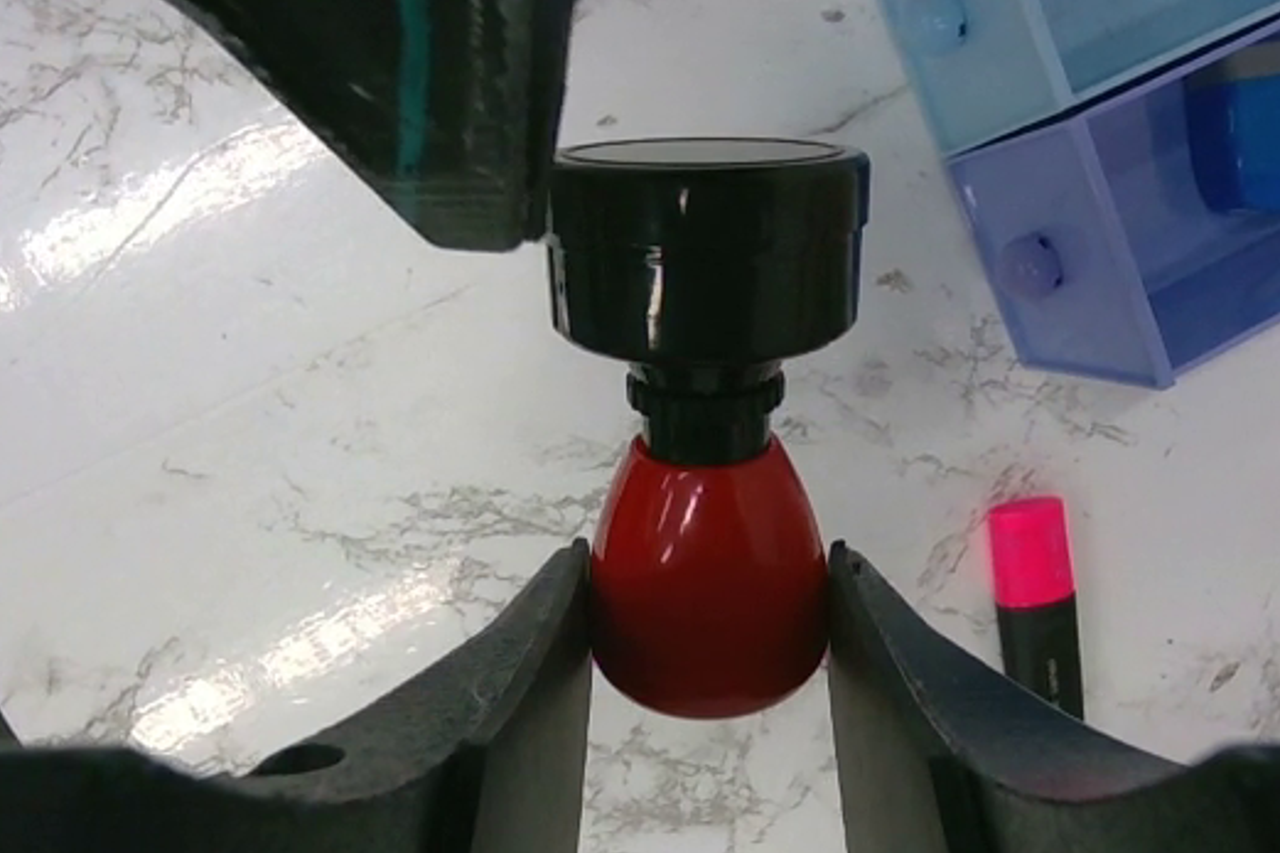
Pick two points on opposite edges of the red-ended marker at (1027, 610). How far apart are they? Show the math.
Real span ~ 2.5 cm
Edge pixels: (999, 614), (1075, 605)
Span in pixels = sqrt((1075 - 999)**2 + (614 - 605)**2) = 77 px
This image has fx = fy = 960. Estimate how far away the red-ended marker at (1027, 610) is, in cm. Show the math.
Distance from the camera = focal length * real span / span in pixels = 960 * 2.5 / 77 = 31.2 cm
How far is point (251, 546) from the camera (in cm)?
28.7
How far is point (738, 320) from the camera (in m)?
0.11
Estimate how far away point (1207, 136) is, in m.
0.31
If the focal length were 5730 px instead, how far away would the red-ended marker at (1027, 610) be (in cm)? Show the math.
Distance from the camera = focal length * real span / span in pixels = 5730 * 2.5 / 77 = 186.0 cm
